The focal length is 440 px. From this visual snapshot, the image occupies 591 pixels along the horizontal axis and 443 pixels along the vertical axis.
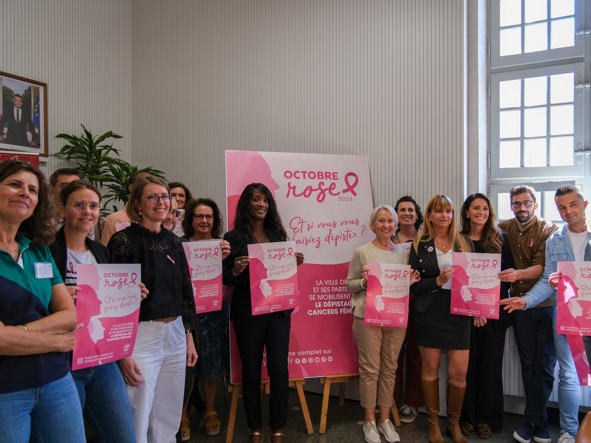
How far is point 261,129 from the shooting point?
4061 millimetres

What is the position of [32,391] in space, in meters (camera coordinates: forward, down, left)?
(1.35, 0.52, 0.80)

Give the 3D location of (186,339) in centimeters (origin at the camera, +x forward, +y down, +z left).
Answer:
(218, 59, 54)

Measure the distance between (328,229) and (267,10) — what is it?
7.28ft

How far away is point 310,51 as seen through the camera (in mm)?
3883

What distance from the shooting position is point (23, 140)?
3669 millimetres

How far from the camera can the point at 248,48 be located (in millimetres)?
4126

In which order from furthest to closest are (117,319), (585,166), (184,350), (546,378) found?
(585,166) > (546,378) > (184,350) > (117,319)

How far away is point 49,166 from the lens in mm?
3945

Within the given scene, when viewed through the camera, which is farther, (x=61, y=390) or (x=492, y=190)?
(x=492, y=190)

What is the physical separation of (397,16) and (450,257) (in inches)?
81.8

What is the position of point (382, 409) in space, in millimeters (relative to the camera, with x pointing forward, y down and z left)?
(2866, 1235, -575)

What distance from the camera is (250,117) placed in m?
4.11

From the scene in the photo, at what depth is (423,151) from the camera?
3.48m

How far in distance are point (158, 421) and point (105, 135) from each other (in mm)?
2827

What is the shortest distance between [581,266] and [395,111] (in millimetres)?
1854

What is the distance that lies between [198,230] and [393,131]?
5.77 feet

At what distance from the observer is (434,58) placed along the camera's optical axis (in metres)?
3.43

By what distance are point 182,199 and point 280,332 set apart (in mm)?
1282

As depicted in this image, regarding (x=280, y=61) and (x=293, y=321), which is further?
(x=280, y=61)

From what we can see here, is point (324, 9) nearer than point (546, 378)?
No

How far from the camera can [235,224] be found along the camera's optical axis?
277cm

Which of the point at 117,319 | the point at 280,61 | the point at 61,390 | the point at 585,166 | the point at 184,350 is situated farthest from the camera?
the point at 280,61
